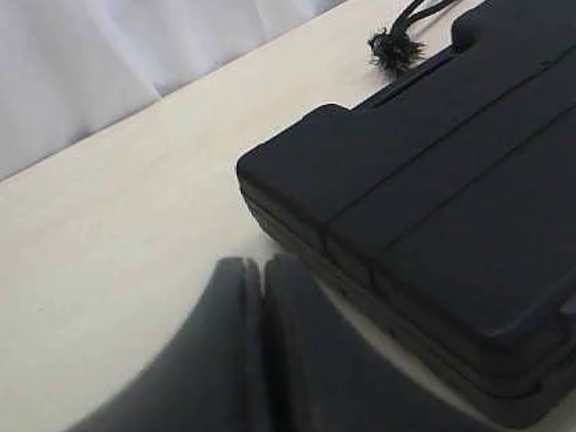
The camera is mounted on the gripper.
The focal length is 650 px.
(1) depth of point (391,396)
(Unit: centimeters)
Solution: It's roughly 7.2 cm from the lens.
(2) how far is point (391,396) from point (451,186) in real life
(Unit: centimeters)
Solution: I'd say 24.8 cm.
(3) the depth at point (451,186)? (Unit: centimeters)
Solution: 30.9 cm, roughly.
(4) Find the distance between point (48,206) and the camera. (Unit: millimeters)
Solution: Close to 584 mm.
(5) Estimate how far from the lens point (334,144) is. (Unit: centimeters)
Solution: I'd estimate 36.7 cm.
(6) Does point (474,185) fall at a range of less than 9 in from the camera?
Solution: Nope.
